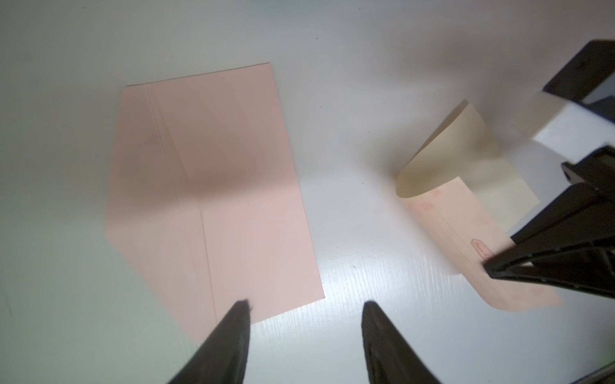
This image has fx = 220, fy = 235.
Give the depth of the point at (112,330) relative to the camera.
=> ~18.5 cm
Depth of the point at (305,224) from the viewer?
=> ~21.4 cm
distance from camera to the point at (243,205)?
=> ~20.2 cm
